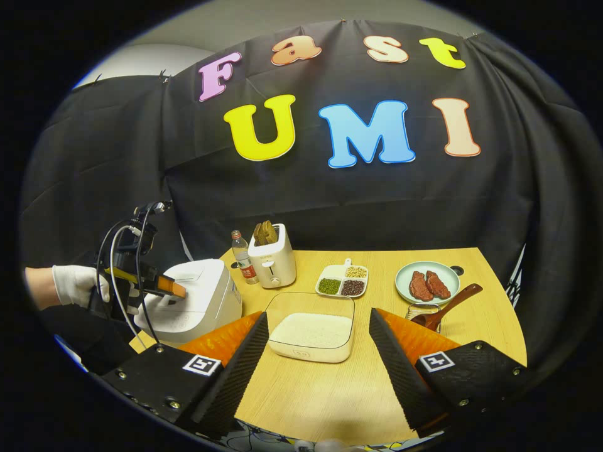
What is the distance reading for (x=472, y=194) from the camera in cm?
58.6

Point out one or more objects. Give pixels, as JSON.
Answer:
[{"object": "wooden spoon", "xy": [447, 307]}, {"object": "rice dish", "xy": [311, 336]}]

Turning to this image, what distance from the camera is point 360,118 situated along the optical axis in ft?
2.051

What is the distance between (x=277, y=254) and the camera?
0.569 m

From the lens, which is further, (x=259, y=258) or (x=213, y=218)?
(x=213, y=218)

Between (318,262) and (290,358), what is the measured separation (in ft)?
1.414

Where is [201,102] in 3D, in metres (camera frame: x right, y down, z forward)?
(-0.519, -0.701, 0.740)

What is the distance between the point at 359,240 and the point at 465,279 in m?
0.473

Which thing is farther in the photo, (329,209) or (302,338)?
(329,209)

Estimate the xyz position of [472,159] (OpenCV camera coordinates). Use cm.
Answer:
(65.1, -30.1, 53.0)

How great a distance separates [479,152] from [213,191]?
3.975 feet

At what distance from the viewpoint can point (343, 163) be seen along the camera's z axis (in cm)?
71.8

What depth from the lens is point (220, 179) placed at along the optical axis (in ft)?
2.940

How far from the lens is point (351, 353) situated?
344 millimetres

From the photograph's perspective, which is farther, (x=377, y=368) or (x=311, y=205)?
(x=311, y=205)

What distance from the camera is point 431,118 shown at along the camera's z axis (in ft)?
1.749

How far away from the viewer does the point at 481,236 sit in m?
0.630

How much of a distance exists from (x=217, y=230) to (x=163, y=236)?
0.331 meters
